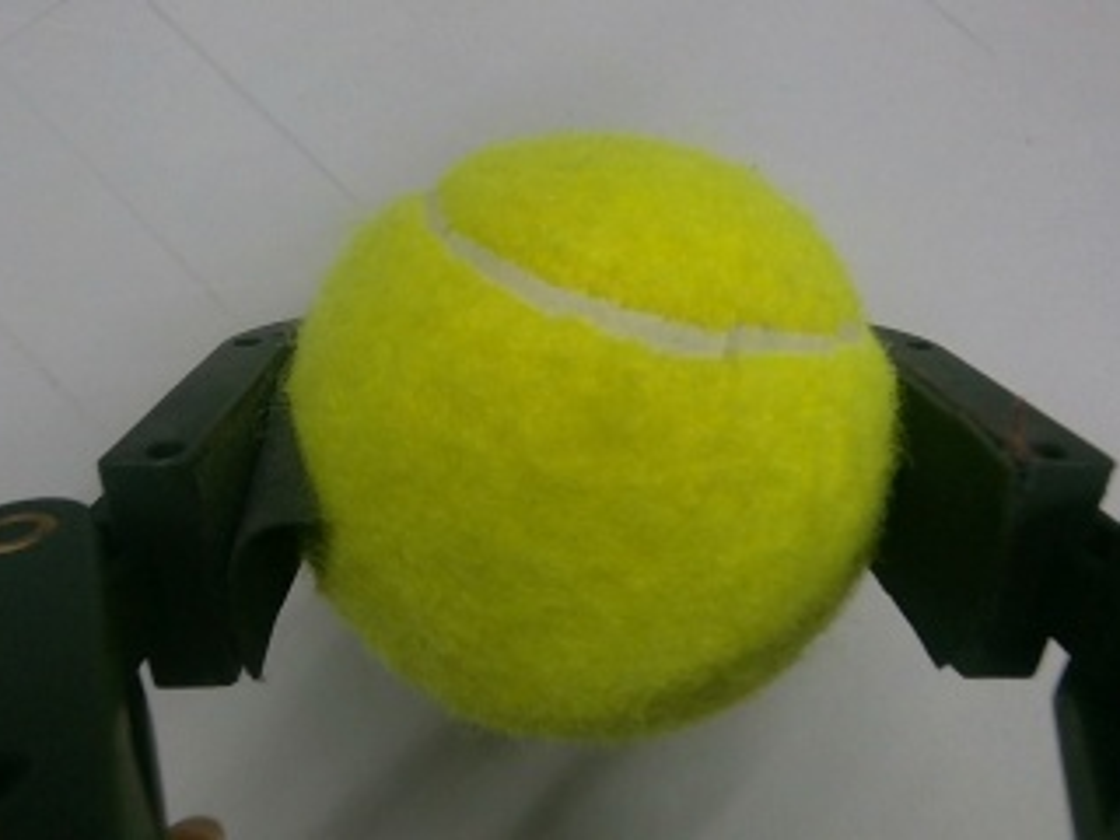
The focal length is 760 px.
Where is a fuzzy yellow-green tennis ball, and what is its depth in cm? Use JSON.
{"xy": [593, 386], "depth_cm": 5.3}
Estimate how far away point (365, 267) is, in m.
0.066
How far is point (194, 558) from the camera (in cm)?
6.9
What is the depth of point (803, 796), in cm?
12.6
